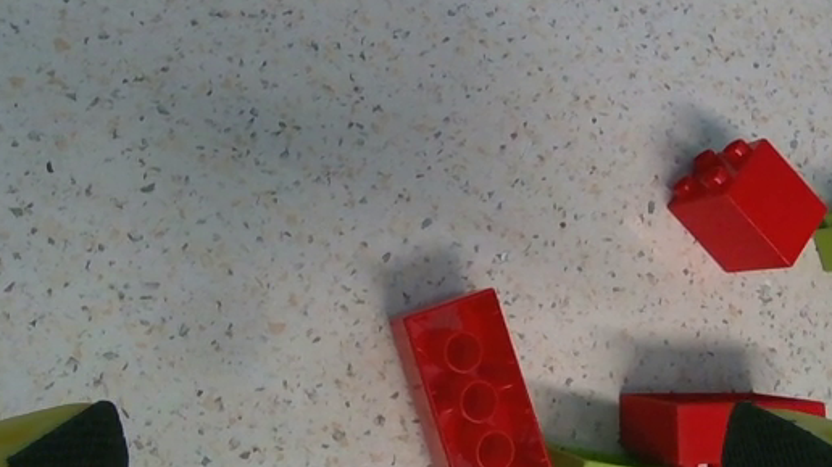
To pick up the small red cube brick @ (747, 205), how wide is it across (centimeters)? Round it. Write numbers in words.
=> Five centimetres.
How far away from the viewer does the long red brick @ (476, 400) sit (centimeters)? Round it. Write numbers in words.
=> Twenty centimetres.
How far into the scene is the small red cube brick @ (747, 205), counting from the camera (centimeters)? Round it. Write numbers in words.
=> Twenty-three centimetres.
